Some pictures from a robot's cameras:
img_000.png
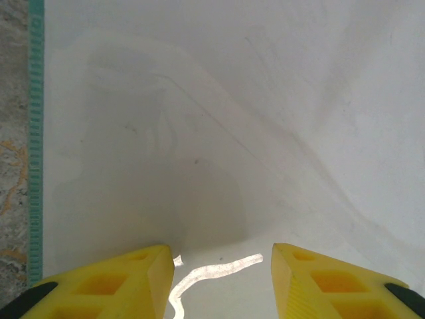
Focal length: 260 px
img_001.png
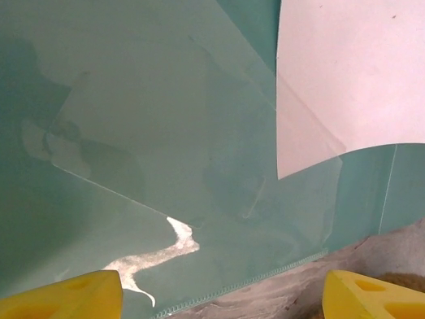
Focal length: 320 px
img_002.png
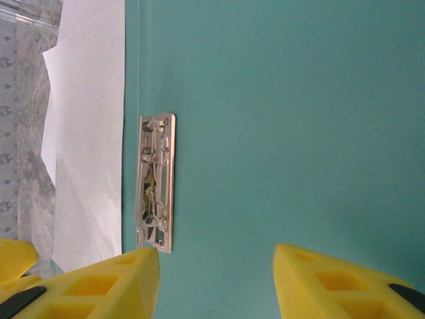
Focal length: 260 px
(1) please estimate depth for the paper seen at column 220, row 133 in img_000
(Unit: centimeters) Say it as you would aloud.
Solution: nine centimetres
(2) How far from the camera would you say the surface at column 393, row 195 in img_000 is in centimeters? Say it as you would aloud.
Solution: thirteen centimetres
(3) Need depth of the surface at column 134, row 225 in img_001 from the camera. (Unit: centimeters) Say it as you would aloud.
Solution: twelve centimetres
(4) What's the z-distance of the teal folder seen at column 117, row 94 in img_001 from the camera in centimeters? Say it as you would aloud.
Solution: eleven centimetres
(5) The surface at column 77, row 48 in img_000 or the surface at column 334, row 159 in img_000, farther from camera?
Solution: the surface at column 334, row 159 in img_000
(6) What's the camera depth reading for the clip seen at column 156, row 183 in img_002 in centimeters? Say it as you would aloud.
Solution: nineteen centimetres
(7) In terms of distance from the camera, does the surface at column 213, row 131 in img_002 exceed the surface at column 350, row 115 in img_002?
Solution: yes
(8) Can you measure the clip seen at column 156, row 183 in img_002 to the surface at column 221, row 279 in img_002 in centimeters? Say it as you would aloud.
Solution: eight centimetres
